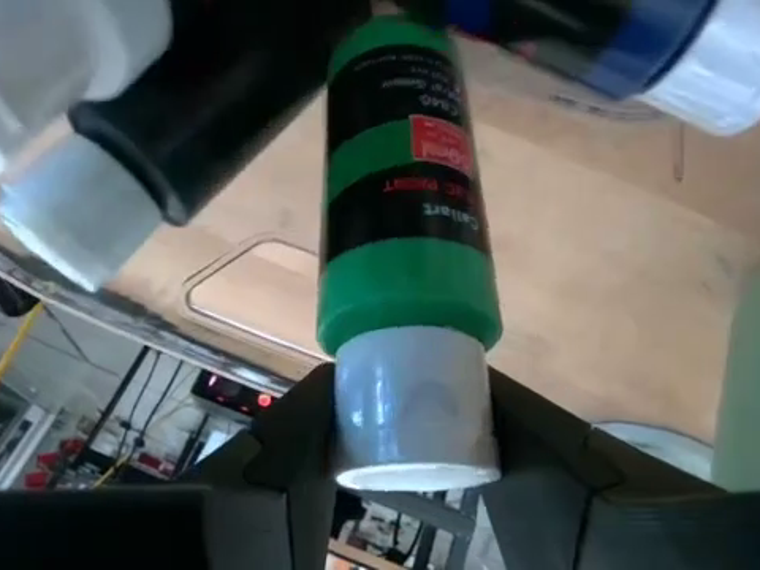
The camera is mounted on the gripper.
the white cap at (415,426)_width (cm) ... 2.5
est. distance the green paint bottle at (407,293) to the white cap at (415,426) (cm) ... 2.1
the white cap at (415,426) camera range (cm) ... 7.6
